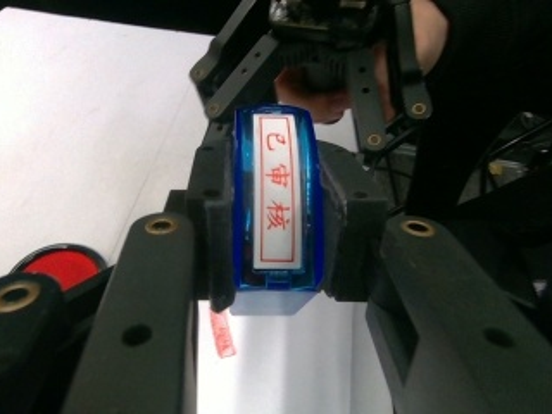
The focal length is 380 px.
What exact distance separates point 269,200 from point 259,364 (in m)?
0.171

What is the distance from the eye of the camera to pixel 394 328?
0.080 meters

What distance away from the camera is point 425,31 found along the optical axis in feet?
0.737

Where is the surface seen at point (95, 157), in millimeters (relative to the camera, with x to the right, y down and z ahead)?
(-165, -45, 329)

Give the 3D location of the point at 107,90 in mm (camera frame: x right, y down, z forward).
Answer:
(-186, -129, 398)

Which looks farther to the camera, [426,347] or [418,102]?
[418,102]

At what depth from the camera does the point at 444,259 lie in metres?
0.073

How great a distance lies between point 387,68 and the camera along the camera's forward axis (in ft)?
0.571

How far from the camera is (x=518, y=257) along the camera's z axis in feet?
1.051

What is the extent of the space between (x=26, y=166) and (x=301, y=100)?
9.96 inches

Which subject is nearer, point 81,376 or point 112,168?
point 81,376

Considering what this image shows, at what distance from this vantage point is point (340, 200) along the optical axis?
86 millimetres

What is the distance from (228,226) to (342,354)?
0.626 feet

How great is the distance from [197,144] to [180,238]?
299mm

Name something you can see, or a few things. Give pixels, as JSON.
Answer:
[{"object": "blue see-through stamp", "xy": [275, 185]}]

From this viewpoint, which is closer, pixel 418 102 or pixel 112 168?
pixel 418 102

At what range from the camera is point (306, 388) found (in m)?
0.227

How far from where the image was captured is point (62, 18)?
1.623ft
